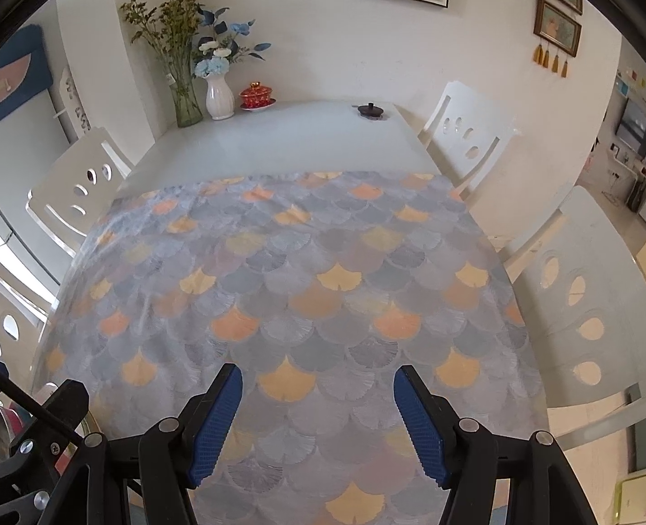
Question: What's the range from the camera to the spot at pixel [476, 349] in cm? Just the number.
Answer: 29.0

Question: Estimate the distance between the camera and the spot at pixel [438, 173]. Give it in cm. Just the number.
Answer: 54.6

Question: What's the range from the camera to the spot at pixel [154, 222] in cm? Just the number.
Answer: 45.2

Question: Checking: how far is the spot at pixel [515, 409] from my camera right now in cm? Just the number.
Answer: 23.6

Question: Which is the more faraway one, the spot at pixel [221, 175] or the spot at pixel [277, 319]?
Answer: spot at pixel [221, 175]

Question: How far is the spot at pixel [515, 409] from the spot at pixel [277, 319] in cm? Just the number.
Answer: 31.3

